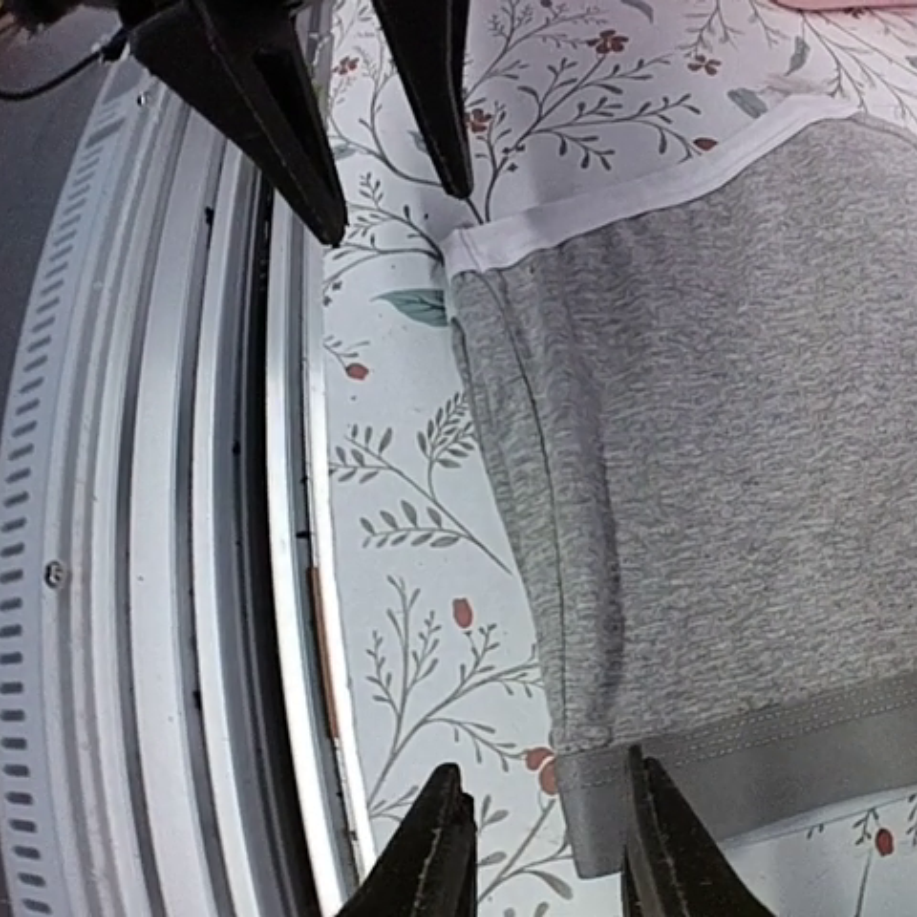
> For alignment with the darker waistband located at 879,717, what lateral step should the arm take, in mm?
90 mm right
> Let me know the depth of the darker waistband located at 879,717. Answer in mm.
148 mm
